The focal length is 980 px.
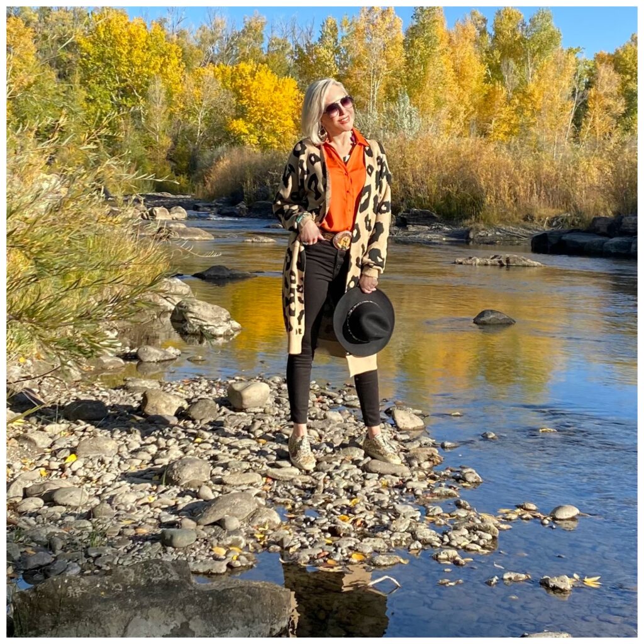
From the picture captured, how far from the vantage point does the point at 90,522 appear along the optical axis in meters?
4.53

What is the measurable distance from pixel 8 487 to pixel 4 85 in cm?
205

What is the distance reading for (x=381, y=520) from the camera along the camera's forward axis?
15.4ft

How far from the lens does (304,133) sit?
5234 millimetres

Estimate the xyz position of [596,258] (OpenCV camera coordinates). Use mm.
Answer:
(5801, -1349, 20734)

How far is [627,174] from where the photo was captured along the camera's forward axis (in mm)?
23562

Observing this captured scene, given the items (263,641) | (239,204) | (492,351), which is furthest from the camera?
(239,204)

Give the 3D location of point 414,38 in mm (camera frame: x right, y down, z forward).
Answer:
(4886, -15025, 52031)

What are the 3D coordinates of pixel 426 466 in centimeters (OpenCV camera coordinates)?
(59, 82, 556)

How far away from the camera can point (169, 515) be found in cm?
469

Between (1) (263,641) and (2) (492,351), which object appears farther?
(2) (492,351)

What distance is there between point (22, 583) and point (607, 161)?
2332cm

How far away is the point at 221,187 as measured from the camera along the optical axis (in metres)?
42.5

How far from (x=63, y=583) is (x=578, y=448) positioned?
365 cm

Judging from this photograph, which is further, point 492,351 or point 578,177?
point 578,177

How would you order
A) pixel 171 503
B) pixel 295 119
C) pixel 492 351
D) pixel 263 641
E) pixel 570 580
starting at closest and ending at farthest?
pixel 263 641, pixel 570 580, pixel 171 503, pixel 492 351, pixel 295 119

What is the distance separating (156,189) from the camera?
50375mm

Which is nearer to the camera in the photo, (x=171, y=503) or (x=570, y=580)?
(x=570, y=580)

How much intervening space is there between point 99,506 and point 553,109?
51.6 meters

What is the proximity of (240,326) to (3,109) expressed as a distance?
22.8 ft

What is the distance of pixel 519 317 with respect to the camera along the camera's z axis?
39.2 ft

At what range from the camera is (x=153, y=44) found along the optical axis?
6419 centimetres

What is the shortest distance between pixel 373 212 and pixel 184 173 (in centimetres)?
5079
